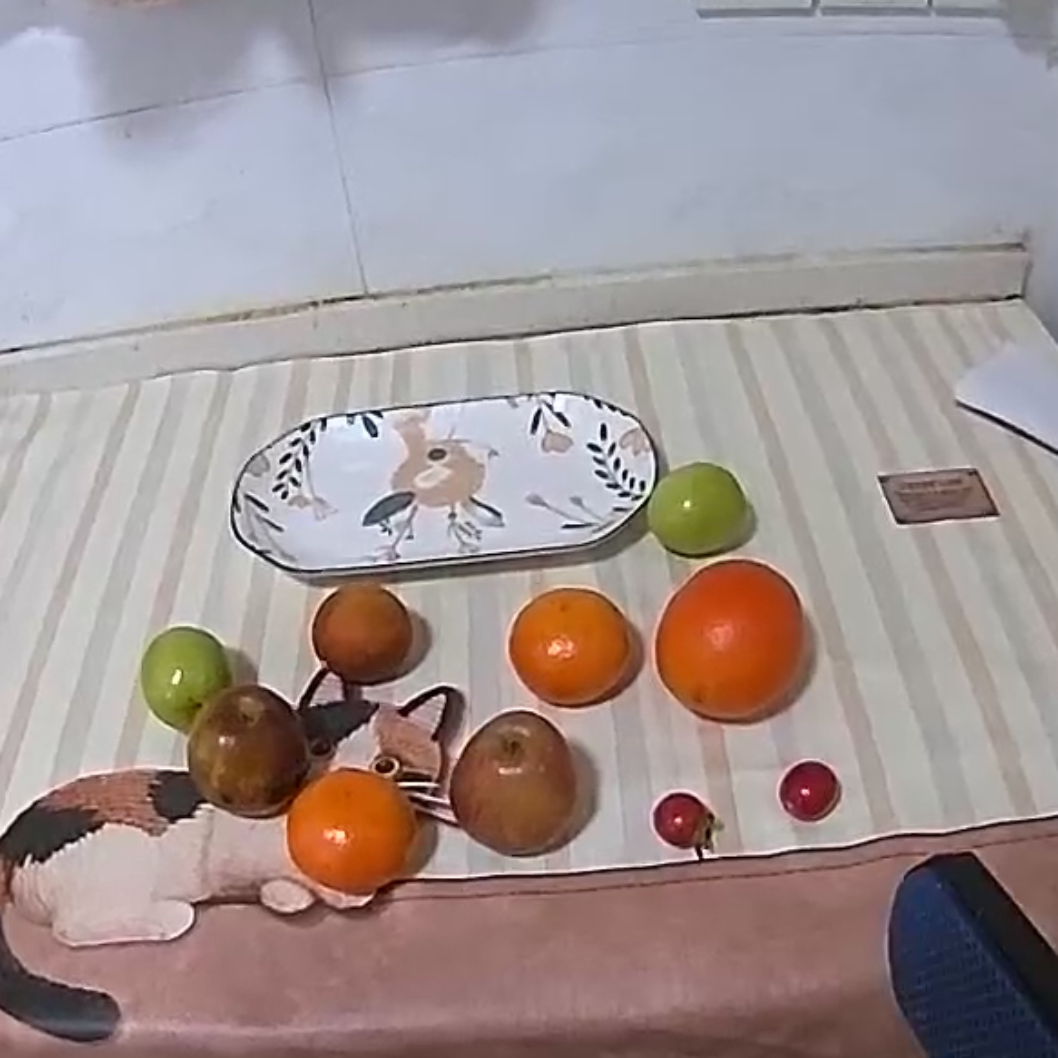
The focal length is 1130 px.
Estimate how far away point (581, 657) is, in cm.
59.8
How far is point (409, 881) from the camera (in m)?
0.55
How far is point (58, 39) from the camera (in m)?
0.73
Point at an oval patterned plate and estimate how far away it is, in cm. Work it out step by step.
Pixel: (280, 516)
Opposite edges: (230, 508), (658, 464)
Apparent size = sqrt((658 - 230)**2 + (508 - 464)**2) = 430 px
True size ~ 28.5 cm
Distance from the camera = focal length * true size / apparent size = 1130 * 28.5 / 430 = 74.9 cm
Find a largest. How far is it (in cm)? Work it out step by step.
Pixel: (728, 643)
Opposite edges: (677, 701), (794, 584)
Apparent size = sqrt((794 - 677)**2 + (701 - 584)**2) = 165 px
True size ~ 8.7 cm
Distance from the camera = focal length * true size / apparent size = 1130 * 8.7 / 165 = 59.6 cm
